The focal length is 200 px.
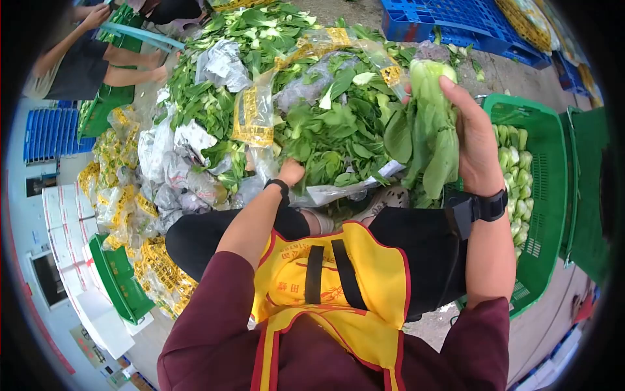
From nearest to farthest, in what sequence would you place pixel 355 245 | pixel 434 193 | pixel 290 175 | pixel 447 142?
pixel 447 142 → pixel 434 193 → pixel 355 245 → pixel 290 175

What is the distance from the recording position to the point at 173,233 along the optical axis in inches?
16.06

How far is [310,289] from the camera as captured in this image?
0.38 m

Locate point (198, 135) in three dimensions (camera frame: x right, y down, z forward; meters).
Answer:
(-0.431, -0.227, 0.667)

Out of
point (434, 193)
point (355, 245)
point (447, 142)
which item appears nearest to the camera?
point (447, 142)

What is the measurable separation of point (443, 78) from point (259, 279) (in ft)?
1.48

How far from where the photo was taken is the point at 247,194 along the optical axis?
2.022 ft

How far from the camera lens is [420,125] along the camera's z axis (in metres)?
0.18

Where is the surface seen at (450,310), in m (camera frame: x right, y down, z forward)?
(0.706, 0.584, 0.701)

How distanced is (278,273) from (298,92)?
49.1cm

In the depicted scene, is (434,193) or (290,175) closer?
(434,193)

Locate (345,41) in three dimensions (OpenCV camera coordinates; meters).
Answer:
(0.110, -0.473, 0.482)

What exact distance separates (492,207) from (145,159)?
3.932 feet

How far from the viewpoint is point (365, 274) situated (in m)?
0.36

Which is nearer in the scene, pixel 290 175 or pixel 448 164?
pixel 448 164

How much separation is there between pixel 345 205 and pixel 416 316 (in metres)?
0.45

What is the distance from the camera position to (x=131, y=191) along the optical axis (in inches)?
29.50

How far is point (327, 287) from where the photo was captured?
37.2 centimetres

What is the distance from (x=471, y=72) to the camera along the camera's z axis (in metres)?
0.56

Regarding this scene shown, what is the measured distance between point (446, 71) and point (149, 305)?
1663 mm

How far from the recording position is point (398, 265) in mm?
354

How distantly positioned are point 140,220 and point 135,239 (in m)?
0.11
